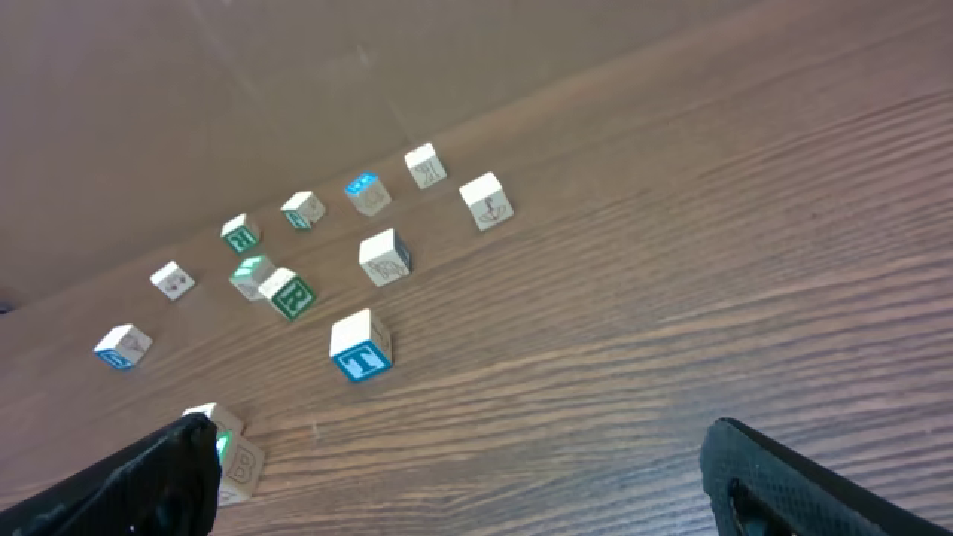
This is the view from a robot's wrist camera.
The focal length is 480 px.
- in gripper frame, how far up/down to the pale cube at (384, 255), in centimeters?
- 7.5 centimeters down.
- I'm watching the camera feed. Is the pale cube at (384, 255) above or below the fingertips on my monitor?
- Above.
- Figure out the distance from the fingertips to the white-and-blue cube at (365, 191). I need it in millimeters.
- ~408 millimeters.
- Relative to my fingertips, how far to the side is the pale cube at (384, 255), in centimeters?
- 6.8 centimeters left.
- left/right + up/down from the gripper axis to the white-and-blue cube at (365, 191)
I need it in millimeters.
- 107 millimeters left and 59 millimeters down.
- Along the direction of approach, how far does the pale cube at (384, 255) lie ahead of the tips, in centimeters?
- ~26.8 centimeters.
